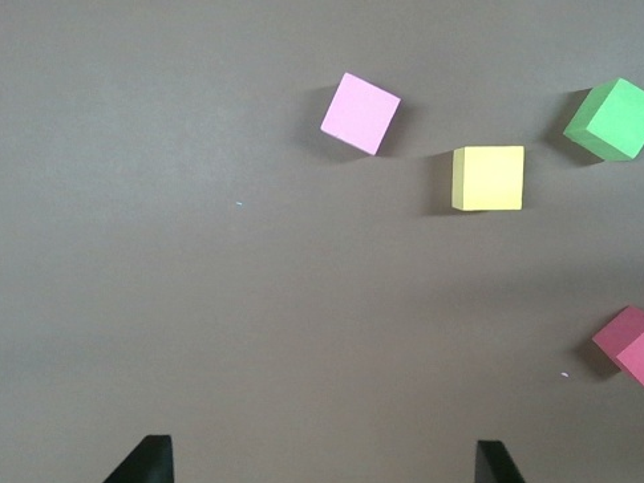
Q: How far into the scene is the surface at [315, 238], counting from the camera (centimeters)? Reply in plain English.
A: The z-distance from the camera to the surface at [315, 238] is 59.3 centimeters.
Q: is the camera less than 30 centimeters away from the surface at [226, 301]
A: no
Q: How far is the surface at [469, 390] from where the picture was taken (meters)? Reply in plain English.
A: The camera sees the surface at [469, 390] at a depth of 0.606 meters.
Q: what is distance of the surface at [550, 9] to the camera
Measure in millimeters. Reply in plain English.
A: The surface at [550, 9] is at a depth of 545 millimeters.
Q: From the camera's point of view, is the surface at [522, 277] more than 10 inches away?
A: yes
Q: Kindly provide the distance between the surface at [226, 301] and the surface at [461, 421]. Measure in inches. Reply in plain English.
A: The distance from the surface at [226, 301] to the surface at [461, 421] is 12.6 inches.
